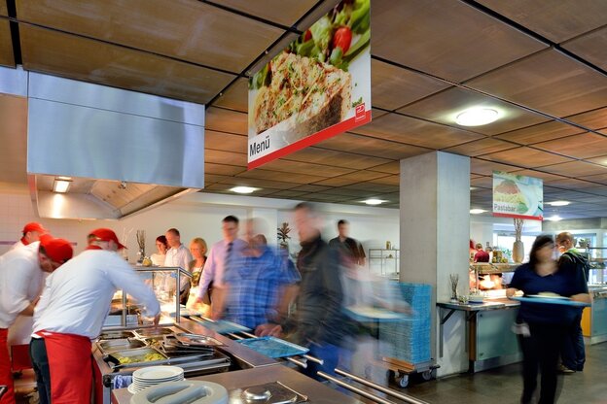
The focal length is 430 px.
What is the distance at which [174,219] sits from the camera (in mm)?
8930

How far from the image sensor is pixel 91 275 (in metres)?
2.37

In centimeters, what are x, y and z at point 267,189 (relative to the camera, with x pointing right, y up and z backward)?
(-69, 23, -816)

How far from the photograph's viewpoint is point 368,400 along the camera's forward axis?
1.65 meters

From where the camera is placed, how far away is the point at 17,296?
3359mm

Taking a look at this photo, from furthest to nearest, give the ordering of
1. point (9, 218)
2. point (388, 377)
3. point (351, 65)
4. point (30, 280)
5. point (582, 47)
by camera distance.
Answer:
point (9, 218)
point (388, 377)
point (30, 280)
point (582, 47)
point (351, 65)

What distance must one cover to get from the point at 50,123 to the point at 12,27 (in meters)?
0.63

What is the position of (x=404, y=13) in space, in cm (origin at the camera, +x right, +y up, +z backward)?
(47, 88, -200)

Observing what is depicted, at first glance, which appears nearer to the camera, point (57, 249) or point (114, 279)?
point (114, 279)

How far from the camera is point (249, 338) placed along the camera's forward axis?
276 cm

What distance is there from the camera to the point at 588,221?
13492 mm

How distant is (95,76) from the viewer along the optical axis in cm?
268

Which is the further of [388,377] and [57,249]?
[388,377]

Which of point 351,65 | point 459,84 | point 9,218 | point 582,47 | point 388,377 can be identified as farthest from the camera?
point 9,218

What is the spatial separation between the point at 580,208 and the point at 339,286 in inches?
414

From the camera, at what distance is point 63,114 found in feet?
8.71

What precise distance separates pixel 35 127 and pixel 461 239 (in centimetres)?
441

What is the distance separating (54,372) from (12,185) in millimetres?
4848

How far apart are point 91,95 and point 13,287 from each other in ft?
5.67

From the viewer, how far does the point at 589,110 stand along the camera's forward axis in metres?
3.36

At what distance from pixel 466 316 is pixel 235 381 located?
4.25 m

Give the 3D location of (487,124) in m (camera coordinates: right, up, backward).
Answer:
(1.61, 0.68, -3.79)

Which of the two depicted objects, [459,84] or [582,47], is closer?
[582,47]
